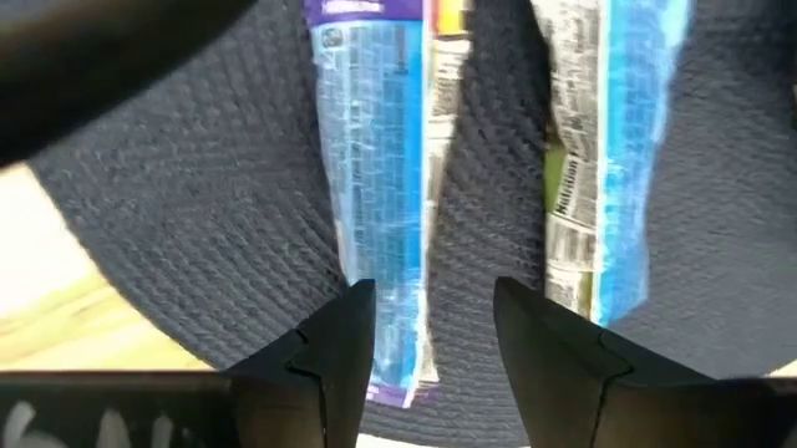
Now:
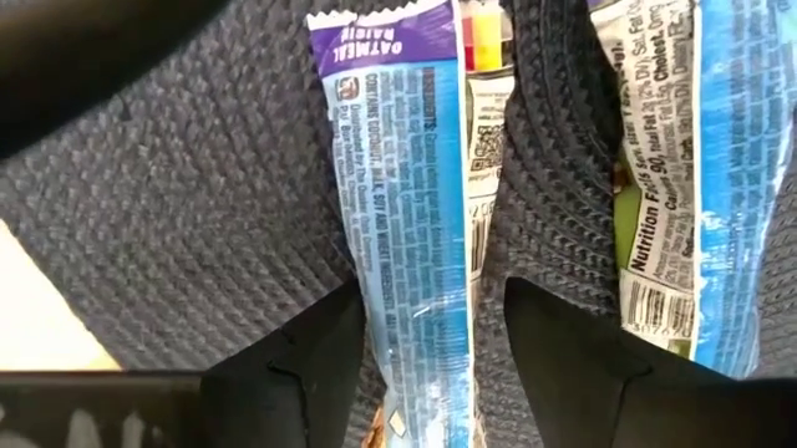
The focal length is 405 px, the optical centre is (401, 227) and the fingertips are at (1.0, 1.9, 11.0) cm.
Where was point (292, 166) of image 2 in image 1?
[280, 105]
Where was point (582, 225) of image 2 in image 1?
[520, 176]
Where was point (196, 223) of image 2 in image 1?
[189, 150]
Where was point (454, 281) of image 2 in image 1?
[413, 204]
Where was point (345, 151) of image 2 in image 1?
[328, 90]
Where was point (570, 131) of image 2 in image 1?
[514, 95]
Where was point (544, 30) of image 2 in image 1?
[496, 7]
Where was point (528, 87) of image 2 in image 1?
[481, 54]
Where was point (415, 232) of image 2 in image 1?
[383, 161]
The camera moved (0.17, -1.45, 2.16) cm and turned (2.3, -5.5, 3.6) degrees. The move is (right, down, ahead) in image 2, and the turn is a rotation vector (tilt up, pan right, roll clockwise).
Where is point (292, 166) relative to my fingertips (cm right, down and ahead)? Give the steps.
In image 1: (280, 105)
Lens distortion: small
With the camera's turn undone = (280, 105) rotated by (-2.3, 5.5, -3.6) degrees = (316, 132)
Disparity in y = 132 - 166 = -34 px
Pixels from centre = 132 - 227 = -95 px
Depth = (focal length · move down - pixels from centre · move ahead) / disparity = (405 · (-1.45) - (-95) · 2.16) / (-34) = (-587.25 - (-205.2)) / (-34) = -382.05 / (-34) = 11.2 cm
Right of the camera = (x - centre x) · depth / focal length = (292 - 401) · 11.2 / 405 = -3.0 cm
Down from the camera = (y - centre y) · depth / focal length = (166 - 227) · 11.2 / 405 = -1.7 cm
Offset = (right, down, depth) - fingertips = (-3.0, -1.7, 11.2) - (1.0, 1.9, 11.0) = (-4.0, -3.6, 0.2) cm
Between the fingers? no
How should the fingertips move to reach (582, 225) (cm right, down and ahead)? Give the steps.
In image 1: (520, 176)
Lens distortion: small
With the camera's turn undone = (520, 176) rotated by (-2.3, 5.5, -3.6) degrees = (560, 182)
Disparity in y = 182 - 225 = -43 px
Pixels from centre = 182 - 227 = -45 px
Depth = (focal length · move down - pixels from centre · move ahead) / disparity = (405 · (-1.45) - (-45) · 2.16) / (-43) = (-587.25 - (-97.2)) / (-43) = -490.05 / (-43) = 11.4 cm
Right of the camera = (x - centre x) · depth / focal length = (582 - 401) · 11.4 / 405 = 5.1 cm
Down from the camera = (y - centre y) · depth / focal length = (225 - 227) · 11.4 / 405 = -0.1 cm
Offset = (right, down, depth) - fingertips = (5.1, -0.1, 11.4) - (1.0, 1.9, 11.0) = (4.1, -2.0, 0.4) cm
Between the fingers? maybe
